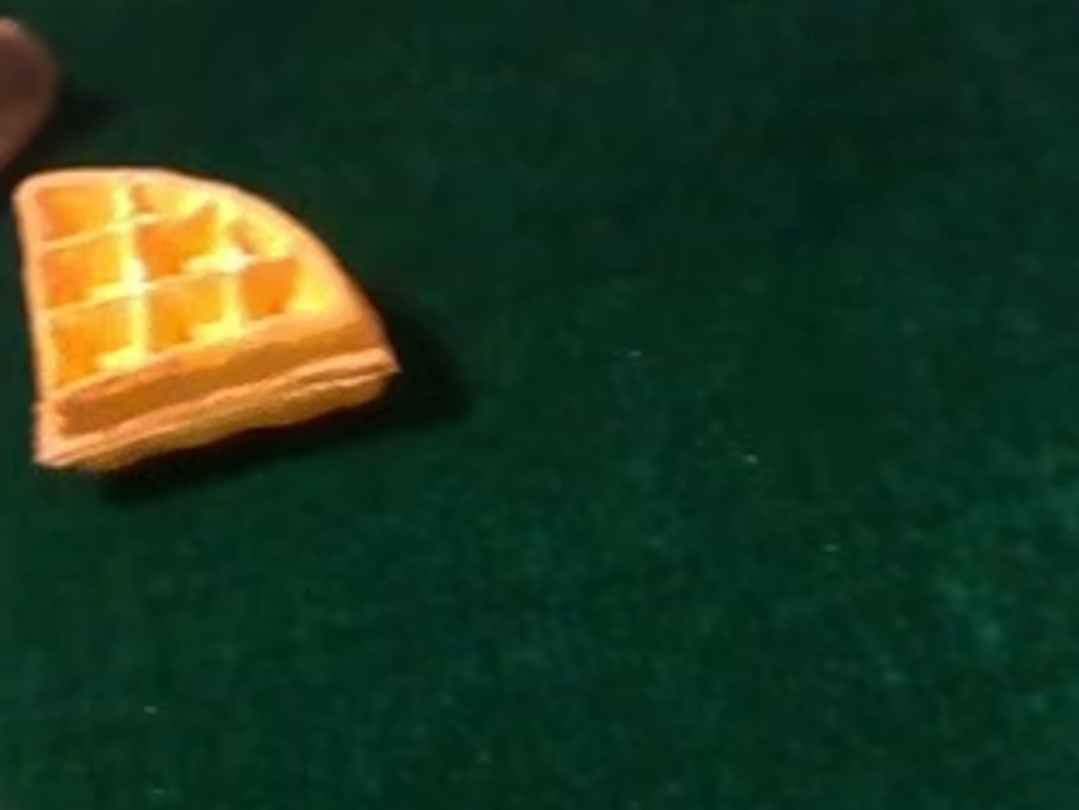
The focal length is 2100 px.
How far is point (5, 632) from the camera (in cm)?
48.6
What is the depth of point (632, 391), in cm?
50.5
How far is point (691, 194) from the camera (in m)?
0.543
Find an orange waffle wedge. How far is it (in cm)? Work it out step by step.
Pixel: (191, 315)
Edges: (32, 325), (365, 296)
Size in pixels = sqrt((365 - 32)**2 + (325 - 296)**2) = 334 px
Actual size ~ 8.0 cm
Depth = focal length * actual size / size in pixels = 2100 * 8.0 / 334 = 50.3 cm
